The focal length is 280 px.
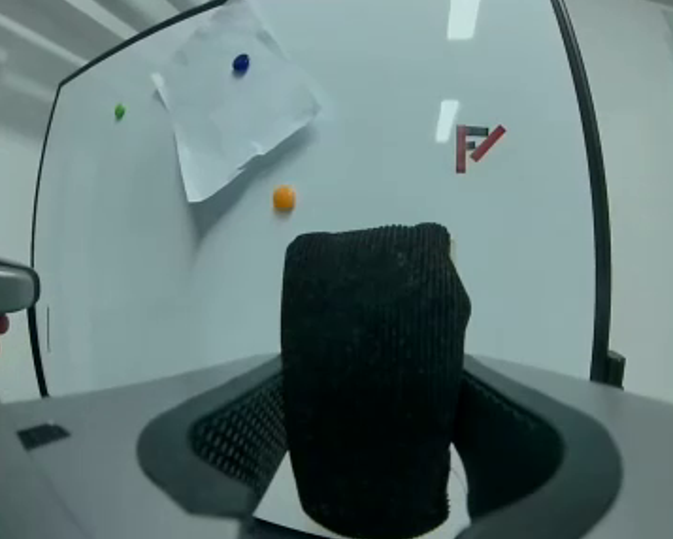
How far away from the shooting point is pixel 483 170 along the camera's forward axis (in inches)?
10.67

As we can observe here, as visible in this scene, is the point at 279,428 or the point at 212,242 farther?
the point at 212,242

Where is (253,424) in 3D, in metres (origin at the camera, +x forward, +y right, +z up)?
(0.087, -0.026, -0.050)

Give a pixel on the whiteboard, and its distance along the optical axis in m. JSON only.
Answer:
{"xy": [370, 161], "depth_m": 0.308}

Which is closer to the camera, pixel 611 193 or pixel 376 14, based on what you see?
pixel 376 14

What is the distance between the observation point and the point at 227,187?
0.370 metres

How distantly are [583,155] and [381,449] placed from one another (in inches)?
13.72

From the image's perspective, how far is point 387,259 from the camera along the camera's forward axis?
0.088 meters

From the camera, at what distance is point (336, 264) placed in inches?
3.72

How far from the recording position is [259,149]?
1.084ft

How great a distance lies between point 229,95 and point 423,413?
1.460 ft

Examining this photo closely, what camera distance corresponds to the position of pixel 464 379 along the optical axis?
0.090 m

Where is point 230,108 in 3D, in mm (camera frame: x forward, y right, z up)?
(357, -158, 223)

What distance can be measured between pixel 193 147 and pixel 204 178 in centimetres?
6.6

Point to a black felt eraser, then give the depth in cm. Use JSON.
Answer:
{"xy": [374, 374], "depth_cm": 8.7}

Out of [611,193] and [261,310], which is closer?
[261,310]

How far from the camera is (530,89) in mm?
242

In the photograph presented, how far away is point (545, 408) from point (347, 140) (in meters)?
0.321

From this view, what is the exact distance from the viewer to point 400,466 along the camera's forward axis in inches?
3.62
